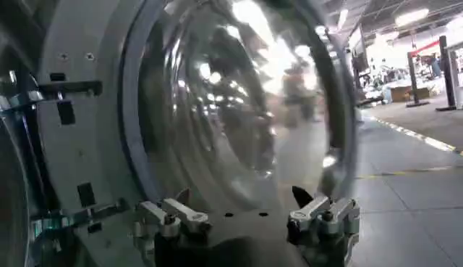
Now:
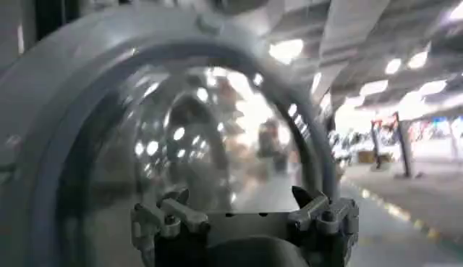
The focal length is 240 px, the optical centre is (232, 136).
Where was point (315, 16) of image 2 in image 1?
out of view
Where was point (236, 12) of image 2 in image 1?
out of view
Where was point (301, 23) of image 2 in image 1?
out of view
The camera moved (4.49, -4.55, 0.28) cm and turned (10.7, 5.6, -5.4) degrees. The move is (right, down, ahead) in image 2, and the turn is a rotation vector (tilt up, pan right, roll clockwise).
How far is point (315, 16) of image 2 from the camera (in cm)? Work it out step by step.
Match in image 1: out of view, so can't triangulate
Estimated depth ≈ 526.7 cm
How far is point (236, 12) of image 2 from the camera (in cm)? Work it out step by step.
Match in image 1: out of view, so can't triangulate
Estimated depth ≈ 468.5 cm
